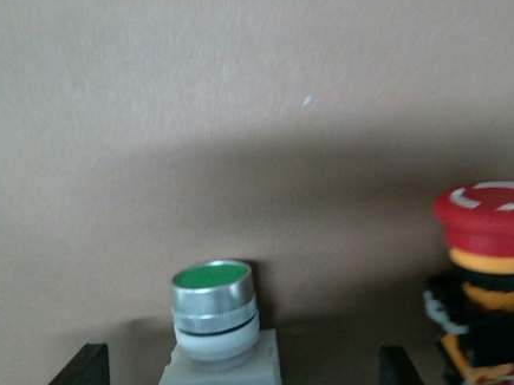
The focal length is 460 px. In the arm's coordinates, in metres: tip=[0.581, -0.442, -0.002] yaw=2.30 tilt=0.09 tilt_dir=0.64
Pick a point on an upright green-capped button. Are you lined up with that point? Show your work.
Upright green-capped button: pixel (212, 348)
Where the gripper would land: (245, 355)
Gap right in the image: about -0.010 m
Gap up in the image: about 0.013 m
Image right, in the arm's axes = (cos(yaw), sin(yaw)) = (cos(2.30), sin(2.30)) = (-0.666, 0.746)
Image up, in the arm's axes = (-sin(yaw), cos(yaw)) = (-0.746, -0.666)
Move = gap right * image right + gap up * image up = -0.010 * (-0.666, 0.746) + 0.013 * (-0.746, -0.666) = (-0.003, -0.016) m
Target = tip + move = (0.581, -0.442) + (-0.003, -0.016) = (0.578, -0.458) m
Distance to move = sqrt((-0.003)^2 + (-0.016)^2) = 0.016 m
Lined up (within 0.02 m)? 0.016 < 0.02, so yes
